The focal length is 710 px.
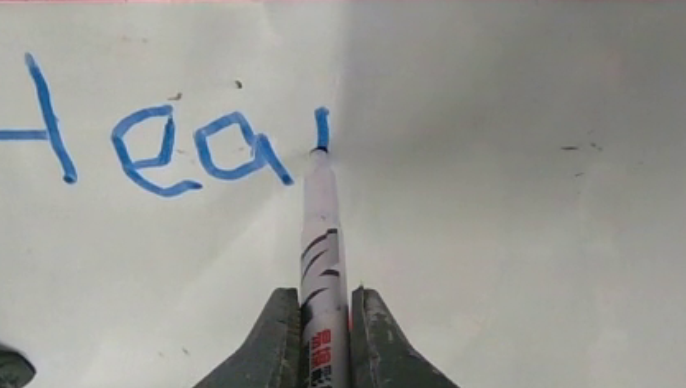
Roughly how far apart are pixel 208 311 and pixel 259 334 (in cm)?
11.9

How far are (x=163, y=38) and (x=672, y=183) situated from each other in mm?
138

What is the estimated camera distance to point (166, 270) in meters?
0.21

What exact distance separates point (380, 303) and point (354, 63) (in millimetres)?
67

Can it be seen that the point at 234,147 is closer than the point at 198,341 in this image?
Yes

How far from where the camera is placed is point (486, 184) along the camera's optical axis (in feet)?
0.63

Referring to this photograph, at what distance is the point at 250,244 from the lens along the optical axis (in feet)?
0.68

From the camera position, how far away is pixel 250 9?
0.16m

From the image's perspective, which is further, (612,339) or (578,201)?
(612,339)

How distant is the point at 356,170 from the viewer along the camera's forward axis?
0.626ft

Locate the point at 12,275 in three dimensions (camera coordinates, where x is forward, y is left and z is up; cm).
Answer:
(21.6, 10.2, -2.5)

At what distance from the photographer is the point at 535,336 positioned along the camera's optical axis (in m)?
0.23

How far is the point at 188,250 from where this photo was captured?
0.21 metres

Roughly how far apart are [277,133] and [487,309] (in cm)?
9.0

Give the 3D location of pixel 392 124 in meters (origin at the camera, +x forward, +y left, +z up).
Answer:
(0.182, -0.012, 0.018)

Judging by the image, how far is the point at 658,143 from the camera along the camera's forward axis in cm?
18.5

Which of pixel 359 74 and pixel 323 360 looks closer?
pixel 323 360
